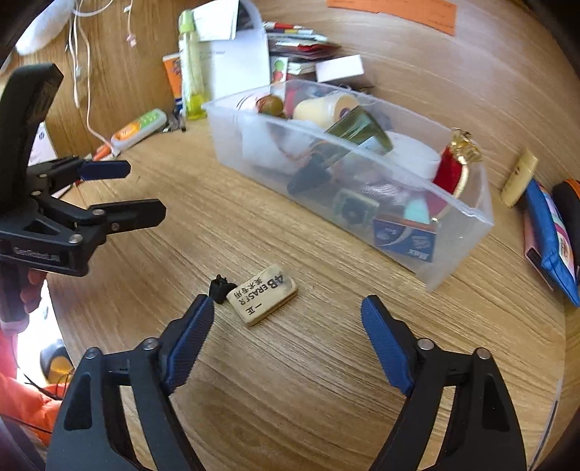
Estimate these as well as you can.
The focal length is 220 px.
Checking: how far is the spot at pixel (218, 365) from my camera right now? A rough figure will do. 113 millimeters
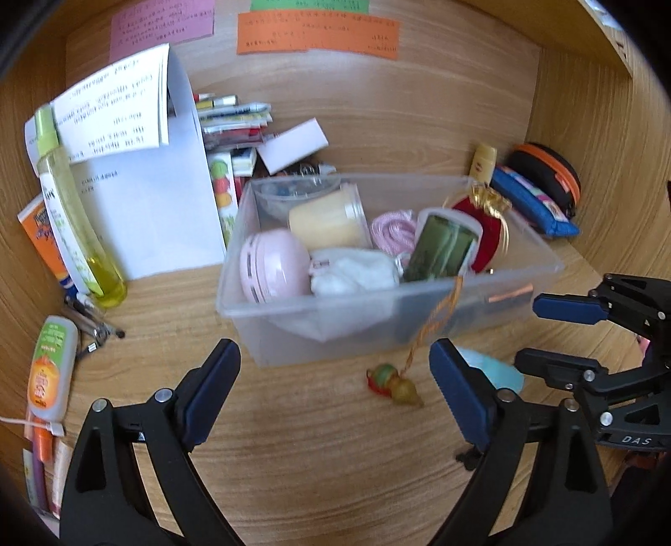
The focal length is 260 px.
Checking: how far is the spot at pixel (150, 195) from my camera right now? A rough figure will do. 186 millimeters
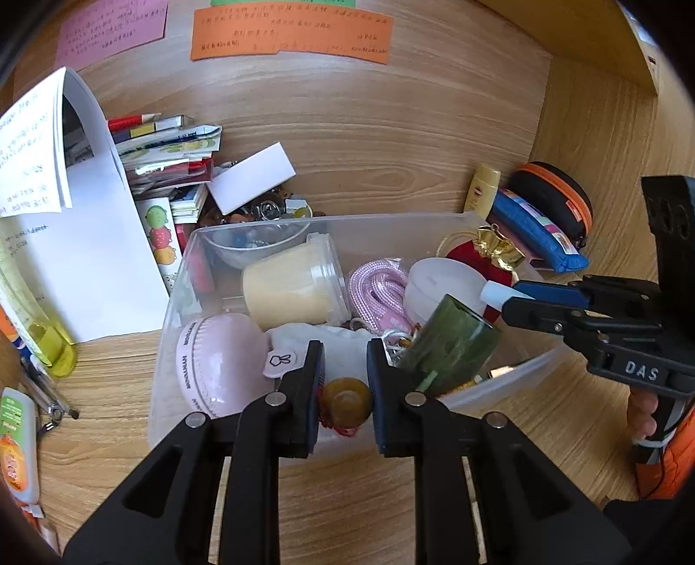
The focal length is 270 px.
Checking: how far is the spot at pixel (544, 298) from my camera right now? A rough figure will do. 147 millimeters
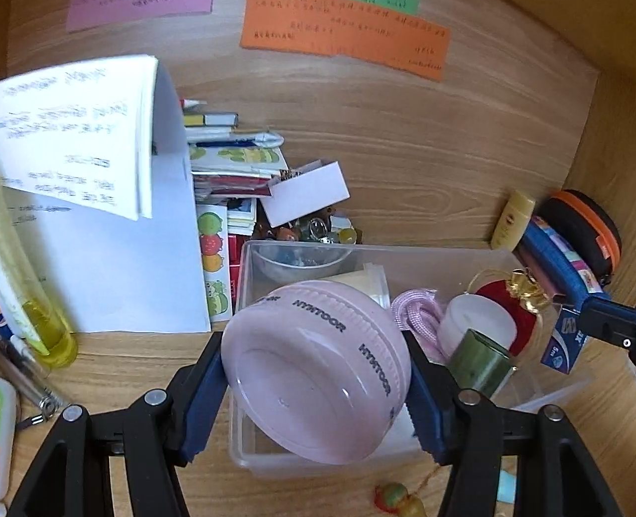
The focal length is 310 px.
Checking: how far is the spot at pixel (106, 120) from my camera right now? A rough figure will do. 92 millimeters
